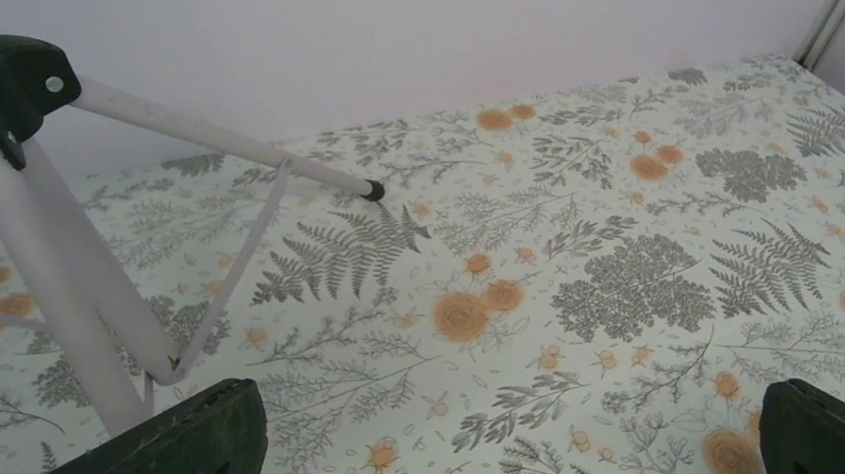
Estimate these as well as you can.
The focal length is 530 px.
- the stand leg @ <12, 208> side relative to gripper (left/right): left
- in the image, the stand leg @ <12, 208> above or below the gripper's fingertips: above
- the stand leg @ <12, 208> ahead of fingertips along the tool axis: 85 mm
